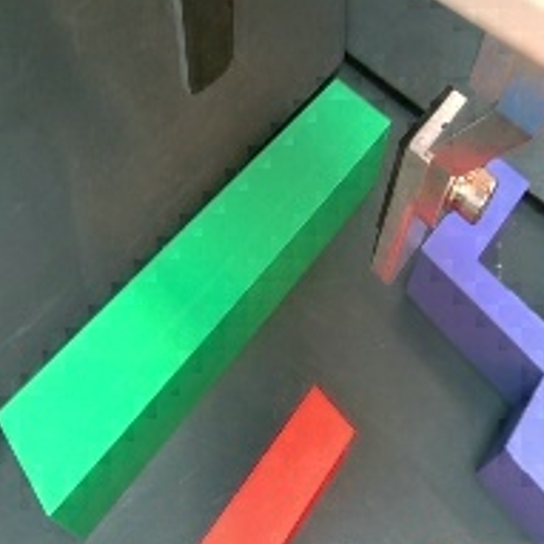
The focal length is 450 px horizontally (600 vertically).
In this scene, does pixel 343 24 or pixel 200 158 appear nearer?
pixel 200 158

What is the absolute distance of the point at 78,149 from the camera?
19.8 cm

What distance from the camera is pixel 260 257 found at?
0.630 feet

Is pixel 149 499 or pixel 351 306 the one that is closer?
pixel 149 499

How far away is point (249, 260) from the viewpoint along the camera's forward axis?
0.628 feet

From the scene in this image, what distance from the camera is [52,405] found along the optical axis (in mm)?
162

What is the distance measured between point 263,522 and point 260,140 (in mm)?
161

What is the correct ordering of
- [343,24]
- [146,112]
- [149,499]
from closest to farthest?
[149,499] < [146,112] < [343,24]

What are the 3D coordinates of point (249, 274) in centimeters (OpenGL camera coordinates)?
(-1.0, -0.1, -18.9)

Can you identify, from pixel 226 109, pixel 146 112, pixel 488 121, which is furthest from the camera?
pixel 226 109

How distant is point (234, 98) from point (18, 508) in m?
0.178

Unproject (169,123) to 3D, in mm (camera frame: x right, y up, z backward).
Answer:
(-52, 56, -223)

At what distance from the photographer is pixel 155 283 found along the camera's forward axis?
185mm

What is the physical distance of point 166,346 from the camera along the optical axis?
17.4 cm

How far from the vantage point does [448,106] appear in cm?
11.5

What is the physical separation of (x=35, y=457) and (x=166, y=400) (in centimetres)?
4.7

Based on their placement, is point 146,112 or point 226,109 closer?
point 146,112

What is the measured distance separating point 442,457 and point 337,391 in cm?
4.9

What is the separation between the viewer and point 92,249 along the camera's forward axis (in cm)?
20.4

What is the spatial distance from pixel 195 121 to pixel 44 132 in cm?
7.3

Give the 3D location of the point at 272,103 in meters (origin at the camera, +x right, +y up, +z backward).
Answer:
(0.000, 0.074, -0.260)

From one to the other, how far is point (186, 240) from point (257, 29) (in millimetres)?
113

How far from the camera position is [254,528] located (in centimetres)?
15.5
